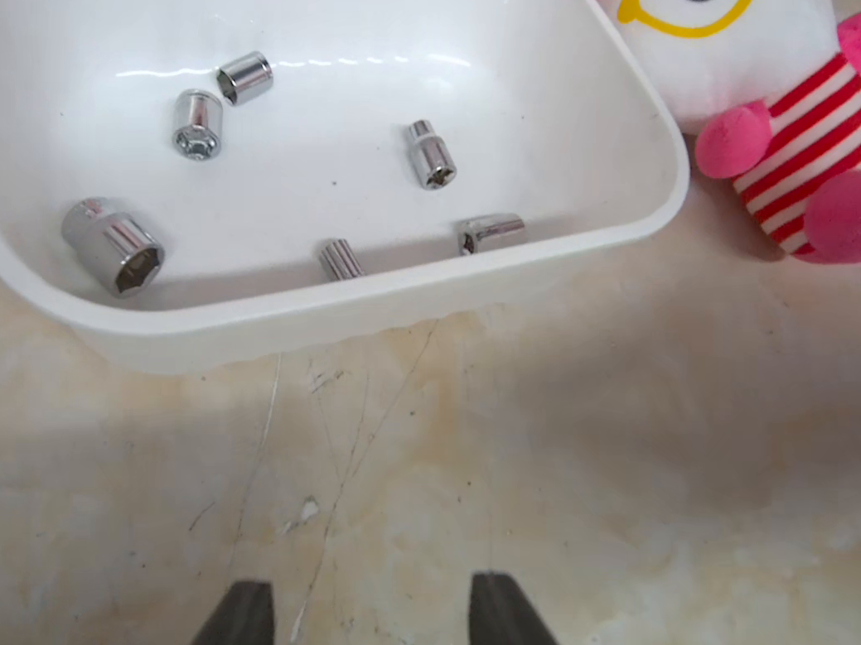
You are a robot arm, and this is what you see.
**Question:** Stitching this image onto the right end of a panorama, would the chrome socket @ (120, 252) sit nearer the stitch line than the far edge?
**Answer:** Yes.

**Question:** For someone facing the lens head-on, which arm, left or right, could reach the chrome socket without crossing their body?
**Answer:** Right.

